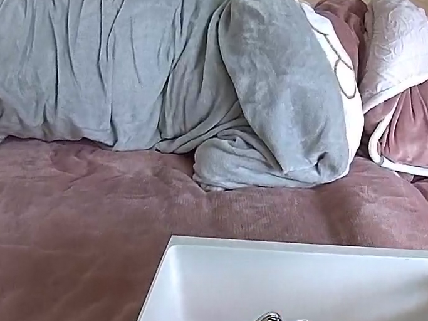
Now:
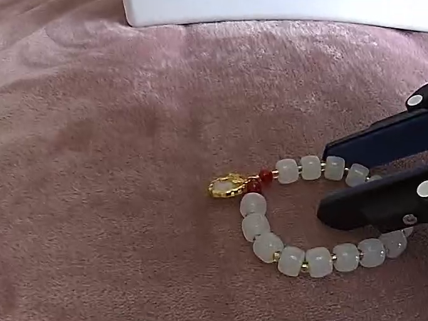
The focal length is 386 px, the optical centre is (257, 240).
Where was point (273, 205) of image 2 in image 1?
out of view
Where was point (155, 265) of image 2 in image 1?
out of view
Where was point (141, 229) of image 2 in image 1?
out of view
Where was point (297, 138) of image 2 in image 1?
out of view
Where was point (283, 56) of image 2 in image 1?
out of view
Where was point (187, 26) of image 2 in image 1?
out of view
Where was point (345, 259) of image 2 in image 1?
out of view
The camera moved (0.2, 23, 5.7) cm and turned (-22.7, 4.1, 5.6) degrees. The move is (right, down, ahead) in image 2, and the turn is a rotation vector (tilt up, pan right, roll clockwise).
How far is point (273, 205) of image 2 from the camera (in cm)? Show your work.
In image 1: out of view, so can't triangulate
Depth ≈ 15.2 cm
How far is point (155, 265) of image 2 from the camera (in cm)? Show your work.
In image 1: out of view, so can't triangulate
Depth ≈ 13.6 cm
